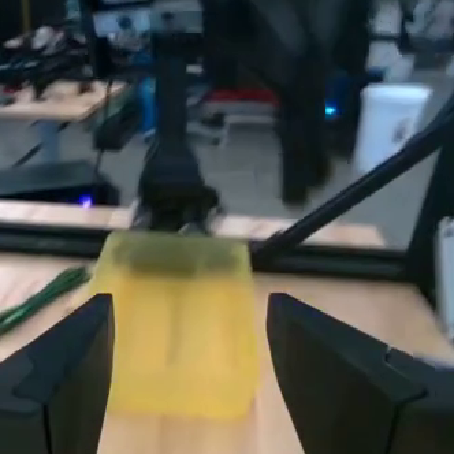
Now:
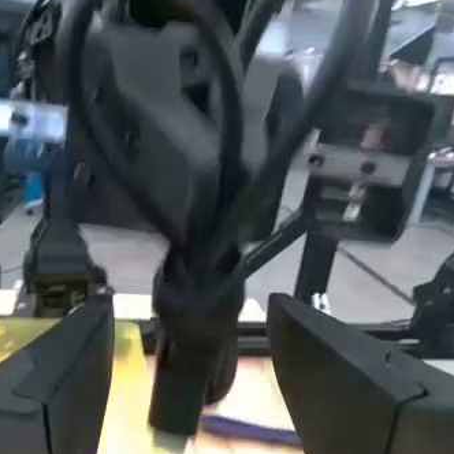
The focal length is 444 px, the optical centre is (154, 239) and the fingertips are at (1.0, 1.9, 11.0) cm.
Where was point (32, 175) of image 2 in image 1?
[148, 94]
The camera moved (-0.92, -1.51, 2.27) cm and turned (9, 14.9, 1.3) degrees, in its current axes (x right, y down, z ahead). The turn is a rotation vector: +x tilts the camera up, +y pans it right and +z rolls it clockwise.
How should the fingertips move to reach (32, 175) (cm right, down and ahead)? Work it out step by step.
Same point in image 1: (148, 94)
Lens distortion: small
Without the rotation = (148, 94) rotated by (-9, -14.9, -1.3) degrees = (29, 166)
Shift in y = 166 − 175 = -9 px, too small to triangulate
Estimated depth ≈ 15.4 cm
Right of the camera = (x − centre x) × depth / focal length = (32 − 154) × 15.4 / 444 = -4.2 cm
Down from the camera = (y − centre y) × depth / focal length = (175 − 239) × 15.4 / 444 = -2.2 cm
Offset = (right, down, depth) − fingertips = (-4.2, -2.2, 15.4) − (1.0, 1.9, 11.0) = (-5.2, -4.1, 4.4) cm
Would the fingertips close on that exact spot? no
